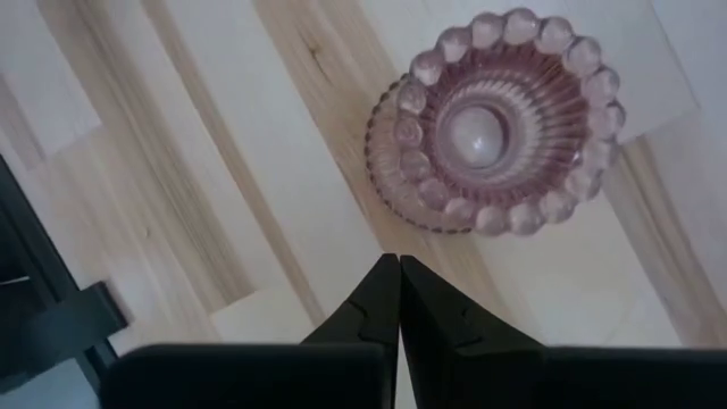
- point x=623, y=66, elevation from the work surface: 0.0cm
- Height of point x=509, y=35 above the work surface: 8.4cm
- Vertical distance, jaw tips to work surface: 4.9cm
